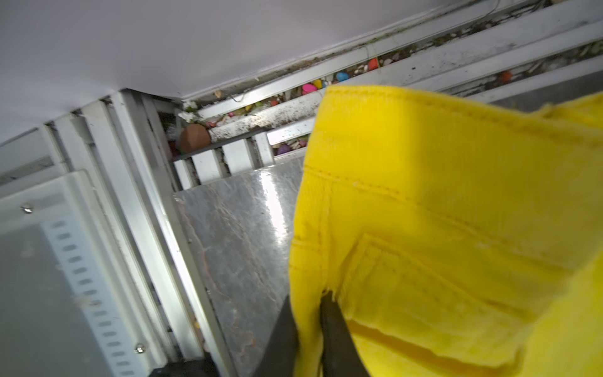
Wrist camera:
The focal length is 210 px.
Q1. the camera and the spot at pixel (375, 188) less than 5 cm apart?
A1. No

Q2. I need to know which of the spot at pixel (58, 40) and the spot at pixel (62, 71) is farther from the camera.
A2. The spot at pixel (62, 71)

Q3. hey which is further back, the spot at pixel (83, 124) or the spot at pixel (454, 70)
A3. The spot at pixel (83, 124)

